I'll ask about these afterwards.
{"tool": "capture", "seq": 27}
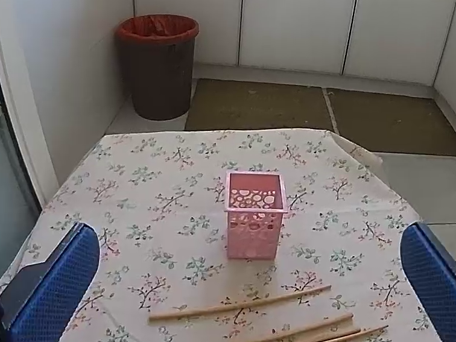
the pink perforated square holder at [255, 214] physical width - 0.071 m
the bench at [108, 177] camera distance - 0.606 m
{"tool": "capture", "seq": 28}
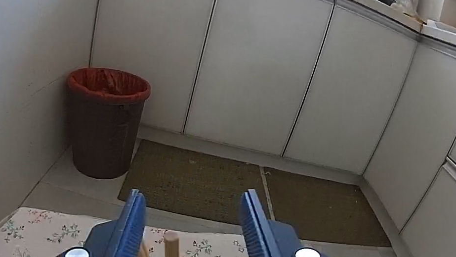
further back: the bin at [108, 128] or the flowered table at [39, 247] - The bin
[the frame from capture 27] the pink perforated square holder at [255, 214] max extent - 0.122 m
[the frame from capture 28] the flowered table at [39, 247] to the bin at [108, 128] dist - 0.523 m
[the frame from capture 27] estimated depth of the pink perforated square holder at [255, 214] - 0.446 m
